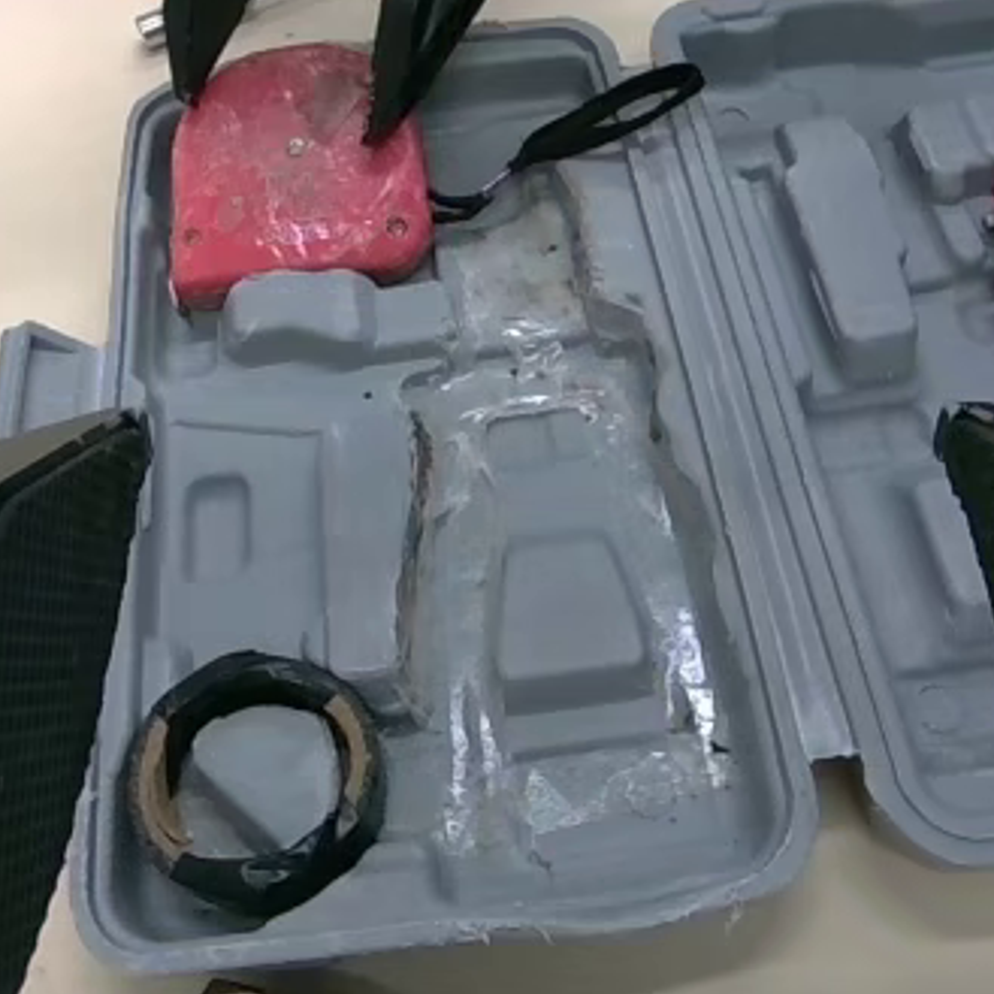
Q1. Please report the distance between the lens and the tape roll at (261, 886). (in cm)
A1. 18.8 cm

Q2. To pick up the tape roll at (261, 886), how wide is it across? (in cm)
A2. 4.2 cm

